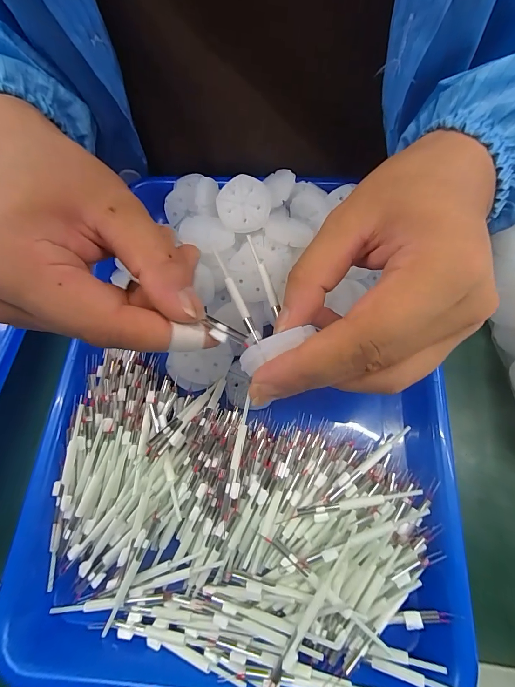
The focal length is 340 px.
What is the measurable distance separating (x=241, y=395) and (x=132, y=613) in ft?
0.439

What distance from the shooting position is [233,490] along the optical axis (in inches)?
7.74

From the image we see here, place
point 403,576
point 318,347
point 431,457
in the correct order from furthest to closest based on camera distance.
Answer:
1. point 431,457
2. point 403,576
3. point 318,347

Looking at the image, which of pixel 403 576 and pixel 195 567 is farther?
pixel 195 567

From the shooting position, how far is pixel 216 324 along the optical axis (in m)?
0.157

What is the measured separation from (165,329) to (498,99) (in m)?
0.197

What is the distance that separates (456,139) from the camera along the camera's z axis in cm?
16.2

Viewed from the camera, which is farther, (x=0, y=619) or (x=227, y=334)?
(x=0, y=619)

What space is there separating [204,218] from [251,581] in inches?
8.91

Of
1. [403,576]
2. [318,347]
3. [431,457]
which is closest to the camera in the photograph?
[318,347]

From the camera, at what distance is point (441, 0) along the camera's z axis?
13.7 centimetres

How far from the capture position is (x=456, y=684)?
0.166 metres

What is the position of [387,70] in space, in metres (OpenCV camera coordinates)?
(0.072, -0.152, 0.178)

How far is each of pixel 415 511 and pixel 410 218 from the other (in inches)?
6.24

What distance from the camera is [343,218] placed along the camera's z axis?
0.482 feet

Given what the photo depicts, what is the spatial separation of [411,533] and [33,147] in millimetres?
268

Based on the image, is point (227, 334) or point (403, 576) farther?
point (403, 576)

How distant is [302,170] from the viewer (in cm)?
25.2

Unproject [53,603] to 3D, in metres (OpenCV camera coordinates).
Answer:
(-0.117, 0.150, 0.215)

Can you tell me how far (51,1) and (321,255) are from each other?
0.183 metres

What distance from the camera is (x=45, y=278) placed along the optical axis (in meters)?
0.127

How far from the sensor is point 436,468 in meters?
0.197

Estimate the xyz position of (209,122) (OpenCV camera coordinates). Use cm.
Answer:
(-3.4, -15.9, 24.0)
